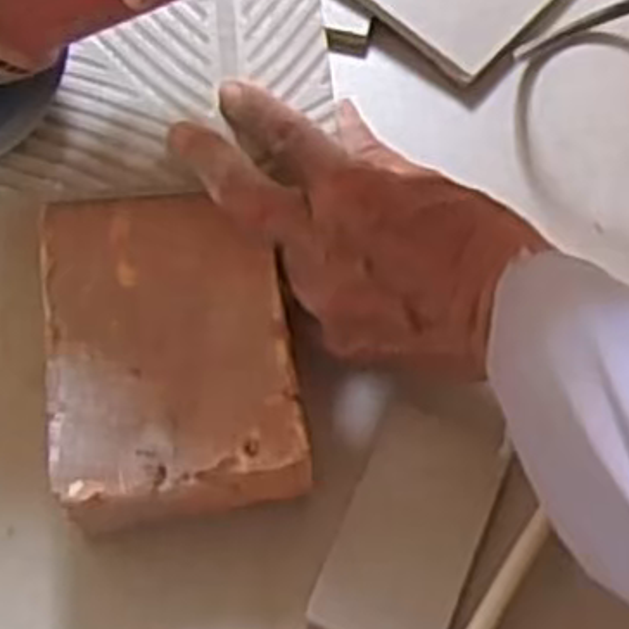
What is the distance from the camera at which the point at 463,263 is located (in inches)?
16.99

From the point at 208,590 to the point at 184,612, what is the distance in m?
0.01

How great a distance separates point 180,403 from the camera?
0.45m

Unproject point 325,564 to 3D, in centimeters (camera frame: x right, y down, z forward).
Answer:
(0.4, 9.5, 46.9)

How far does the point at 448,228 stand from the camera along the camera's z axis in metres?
0.43

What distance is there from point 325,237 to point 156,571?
0.15 meters

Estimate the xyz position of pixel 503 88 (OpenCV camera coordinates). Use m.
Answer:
(0.090, -0.108, 0.553)

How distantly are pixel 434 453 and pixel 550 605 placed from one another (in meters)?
0.07

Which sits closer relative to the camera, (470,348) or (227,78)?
(470,348)

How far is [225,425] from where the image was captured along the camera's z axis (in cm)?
44.4

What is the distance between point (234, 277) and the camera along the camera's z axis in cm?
46.6

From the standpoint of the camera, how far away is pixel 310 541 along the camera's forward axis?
483 millimetres

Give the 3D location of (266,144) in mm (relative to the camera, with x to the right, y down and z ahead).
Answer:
(-19, -69, 471)

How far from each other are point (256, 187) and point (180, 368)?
7.5 centimetres

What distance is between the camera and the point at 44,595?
1.538 ft

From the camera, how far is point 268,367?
45.3 centimetres

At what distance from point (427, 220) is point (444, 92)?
0.468 feet

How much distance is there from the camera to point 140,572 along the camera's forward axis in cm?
47.7

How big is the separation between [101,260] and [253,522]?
0.12 metres
